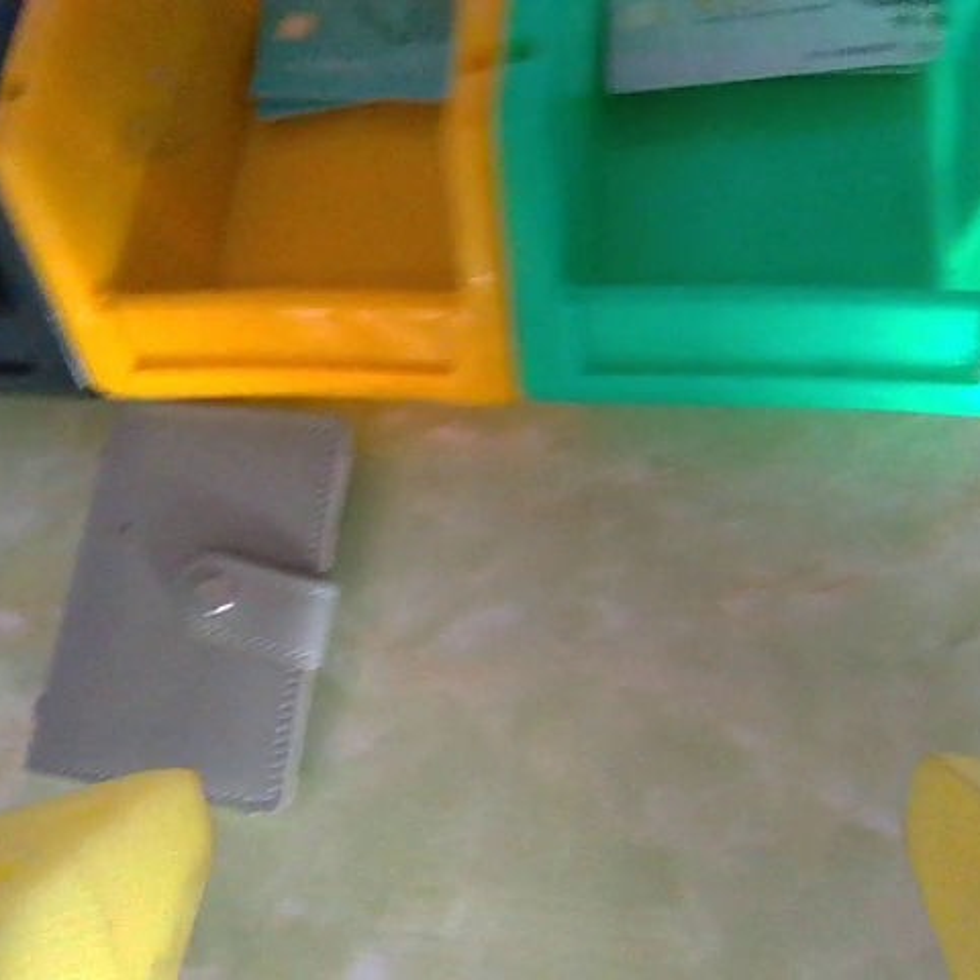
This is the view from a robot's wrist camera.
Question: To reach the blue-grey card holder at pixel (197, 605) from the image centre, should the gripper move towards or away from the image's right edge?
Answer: Away from

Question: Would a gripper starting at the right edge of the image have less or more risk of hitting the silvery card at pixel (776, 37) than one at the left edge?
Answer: More

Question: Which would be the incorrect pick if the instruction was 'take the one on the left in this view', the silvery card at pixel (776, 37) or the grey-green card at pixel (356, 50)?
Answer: The silvery card

